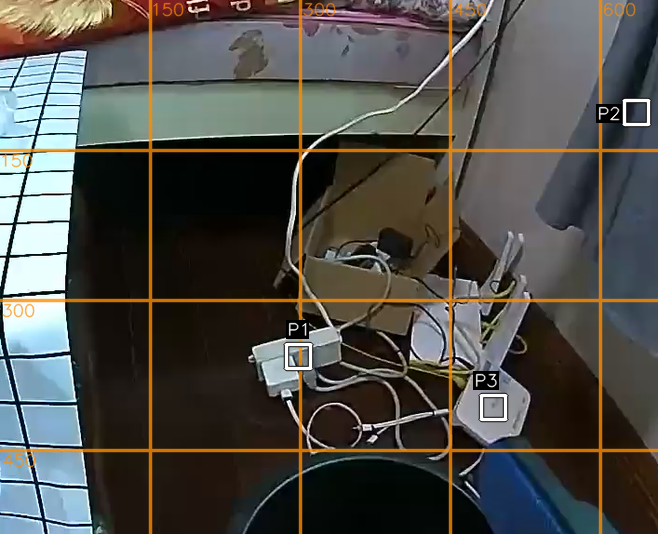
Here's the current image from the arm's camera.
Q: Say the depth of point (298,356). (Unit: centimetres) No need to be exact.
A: 84
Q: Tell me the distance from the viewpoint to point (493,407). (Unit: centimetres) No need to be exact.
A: 83
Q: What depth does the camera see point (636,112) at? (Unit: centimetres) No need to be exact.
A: 58
